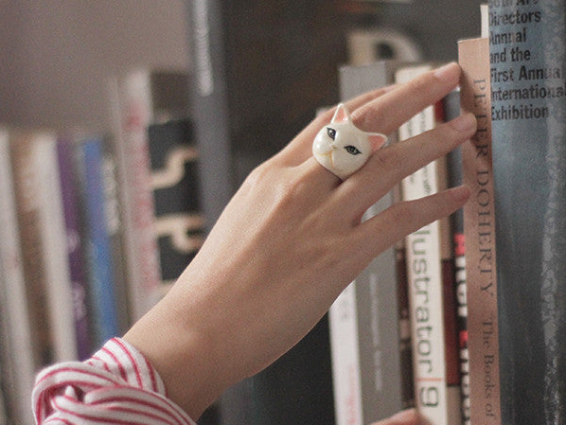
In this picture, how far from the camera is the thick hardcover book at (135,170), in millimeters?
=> approximately 669mm
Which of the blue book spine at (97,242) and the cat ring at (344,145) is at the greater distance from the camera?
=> the blue book spine
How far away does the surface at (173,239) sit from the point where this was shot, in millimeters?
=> approximately 631mm
